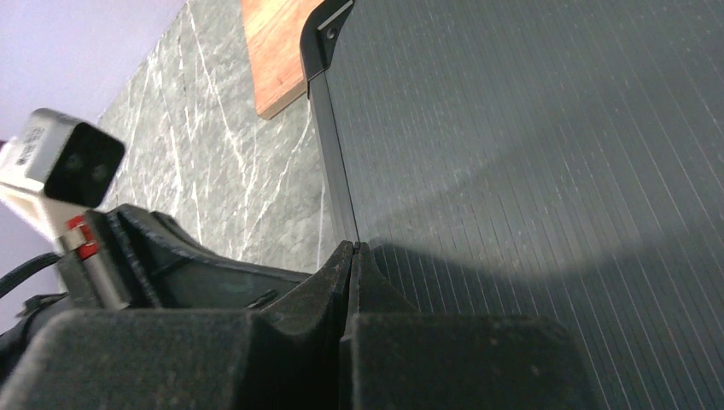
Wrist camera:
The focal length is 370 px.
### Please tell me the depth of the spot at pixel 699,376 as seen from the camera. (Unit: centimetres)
8.9 centimeters.

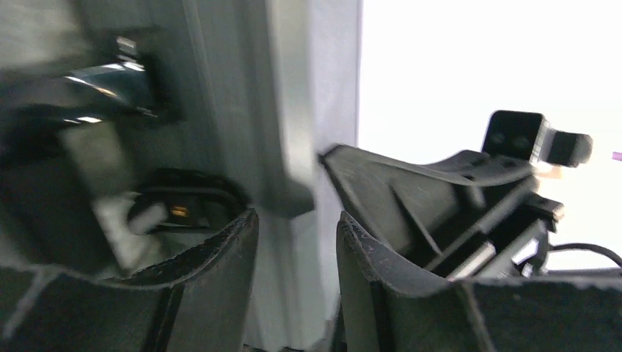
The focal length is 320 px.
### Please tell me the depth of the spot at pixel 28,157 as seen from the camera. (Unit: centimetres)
10.1 centimeters.

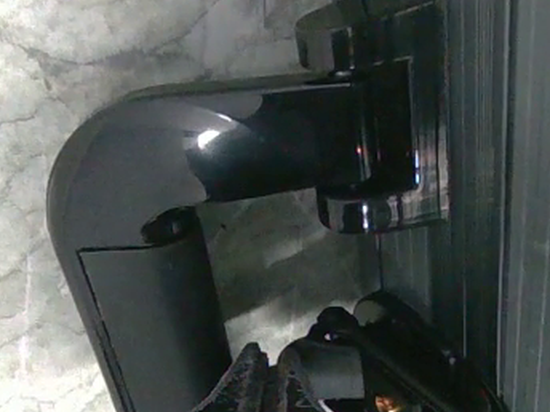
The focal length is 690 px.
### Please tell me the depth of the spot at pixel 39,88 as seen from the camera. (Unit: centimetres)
12.6 centimeters.

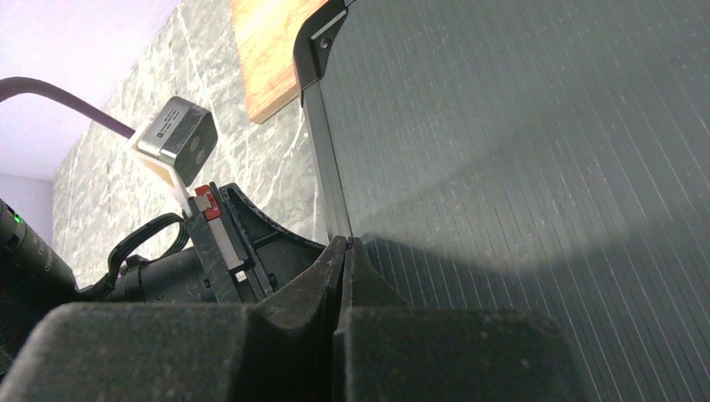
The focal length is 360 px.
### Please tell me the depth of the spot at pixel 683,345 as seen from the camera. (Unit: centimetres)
9.0 centimeters.

